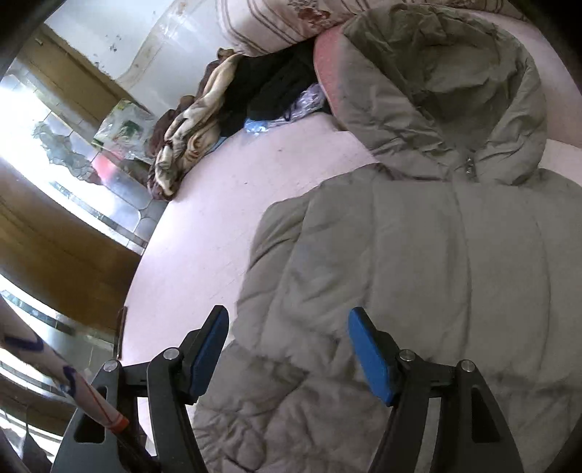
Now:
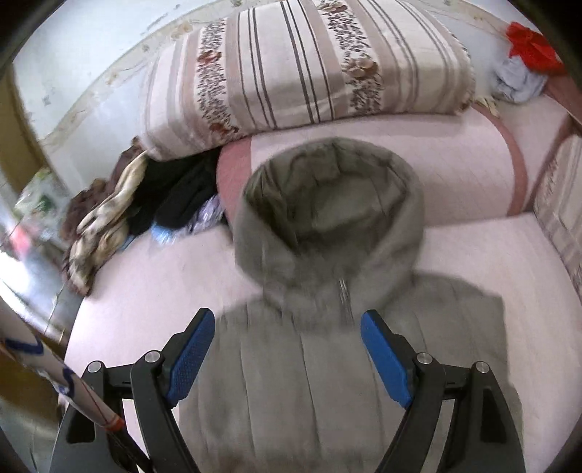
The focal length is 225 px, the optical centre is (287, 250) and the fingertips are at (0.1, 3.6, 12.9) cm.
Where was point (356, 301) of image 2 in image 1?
[485, 178]
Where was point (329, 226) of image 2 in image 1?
[446, 89]
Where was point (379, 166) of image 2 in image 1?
[486, 34]
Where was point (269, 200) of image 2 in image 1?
[373, 44]
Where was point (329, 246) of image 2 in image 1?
[447, 122]
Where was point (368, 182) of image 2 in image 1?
[479, 52]
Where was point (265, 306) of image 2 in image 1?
[376, 173]
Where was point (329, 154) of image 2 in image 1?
[431, 14]
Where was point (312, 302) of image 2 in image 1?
[434, 167]
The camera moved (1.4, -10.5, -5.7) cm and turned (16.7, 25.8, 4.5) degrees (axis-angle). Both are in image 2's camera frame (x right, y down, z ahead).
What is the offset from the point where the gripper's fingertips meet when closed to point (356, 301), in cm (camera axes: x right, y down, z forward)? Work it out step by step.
Same point in image 1: (485, 178)
Lens distortion: too large to triangulate
Depth by eye ≈ 30.9 cm
Right of the camera ≈ 10.0 cm
Down from the camera ≈ 7.4 cm
From the fingertips = (right, down, depth) − fingertips = (10.0, 7.4, 30.9) − (0.1, 3.6, 12.9) = (9.9, 3.8, 18.0) cm
Between the fingers? no
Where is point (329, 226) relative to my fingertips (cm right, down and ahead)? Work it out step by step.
Same point in image 1: (446, 89)
Lens distortion: too large to triangulate
Depth by eye ≈ 34.3 cm
Right of the camera = (x − centre x) × depth / focal length = (329 − 287) × 34.3 / 225 = 6.4 cm
Down from the camera = (y − centre y) × depth / focal length = (226 − 250) × 34.3 / 225 = -3.7 cm
From the fingertips = (right, down, depth) − fingertips = (6.4, -3.7, 34.3) − (0.1, 3.6, 12.9) = (6.3, -7.3, 21.4) cm
Between the fingers? no
